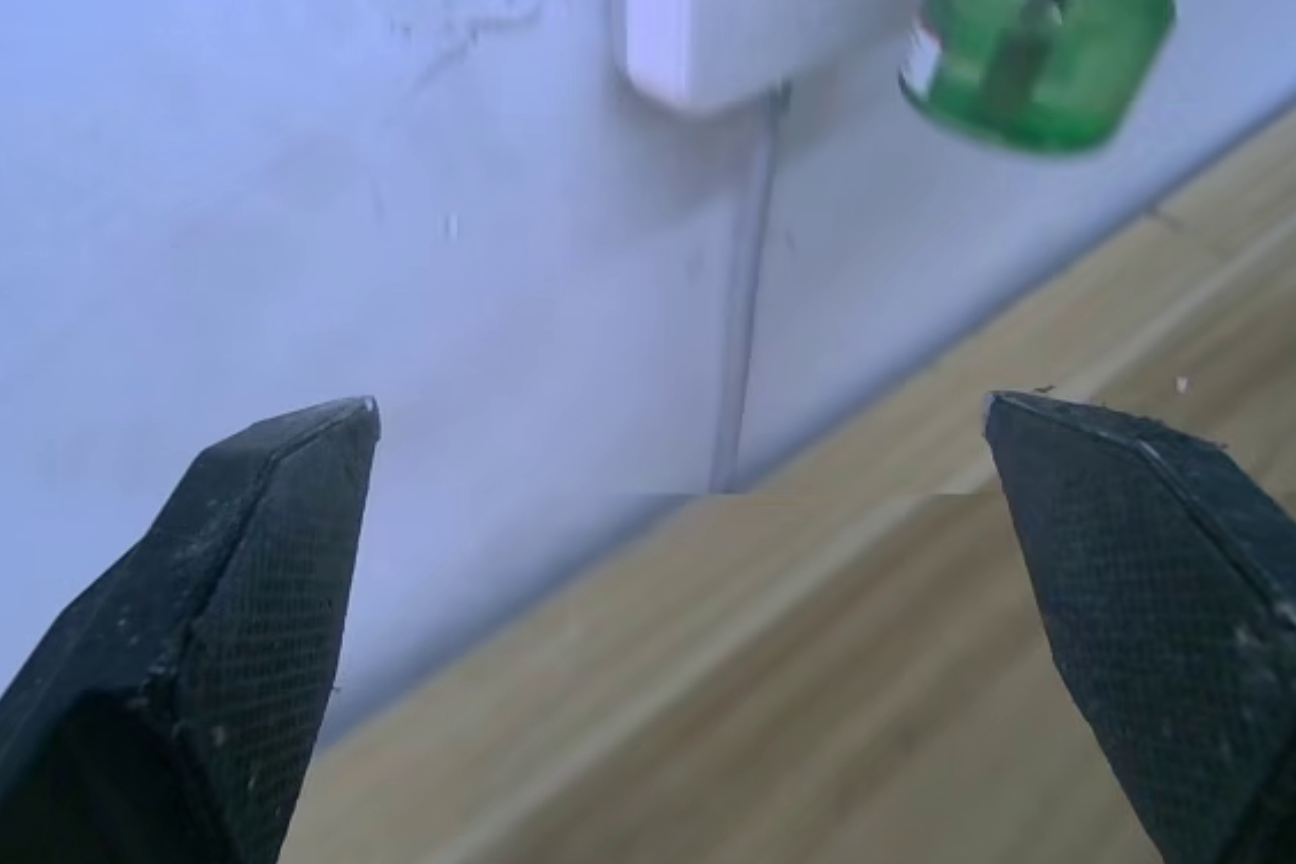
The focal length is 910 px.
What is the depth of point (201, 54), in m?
0.166
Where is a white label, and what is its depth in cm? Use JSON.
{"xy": [915, 72], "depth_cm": 18.0}
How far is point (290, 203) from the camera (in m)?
0.192
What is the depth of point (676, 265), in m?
0.281
